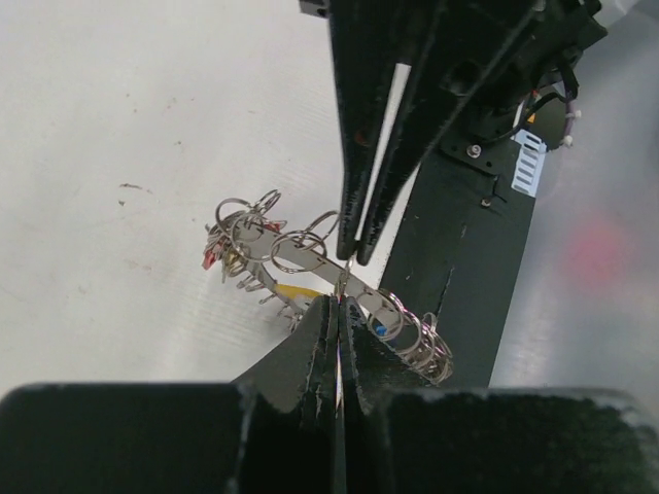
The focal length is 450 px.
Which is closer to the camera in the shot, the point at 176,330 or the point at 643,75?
the point at 176,330

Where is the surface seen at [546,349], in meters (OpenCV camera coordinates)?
(0.211, 0.100, 0.426)

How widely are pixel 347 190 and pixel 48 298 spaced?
1.037ft

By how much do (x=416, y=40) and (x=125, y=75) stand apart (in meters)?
0.37

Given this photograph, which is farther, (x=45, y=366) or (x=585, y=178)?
(x=585, y=178)

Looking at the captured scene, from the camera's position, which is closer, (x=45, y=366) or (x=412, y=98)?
(x=412, y=98)

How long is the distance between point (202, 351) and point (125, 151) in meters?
0.18

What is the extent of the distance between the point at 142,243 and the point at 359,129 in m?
0.30

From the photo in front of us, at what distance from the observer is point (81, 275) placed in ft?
1.20

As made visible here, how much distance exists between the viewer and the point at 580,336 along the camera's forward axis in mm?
435

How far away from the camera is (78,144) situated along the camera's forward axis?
38.7cm

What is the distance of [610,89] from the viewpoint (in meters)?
0.51

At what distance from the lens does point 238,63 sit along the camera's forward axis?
0.43 m

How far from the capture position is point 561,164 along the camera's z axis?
1.563 ft

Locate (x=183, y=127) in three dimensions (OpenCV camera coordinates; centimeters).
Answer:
(-13.1, -10.8, 40.7)

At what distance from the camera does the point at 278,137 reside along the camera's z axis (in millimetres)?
421

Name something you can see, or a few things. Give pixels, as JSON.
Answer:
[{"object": "grey band", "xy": [313, 270]}]

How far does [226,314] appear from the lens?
0.38 m
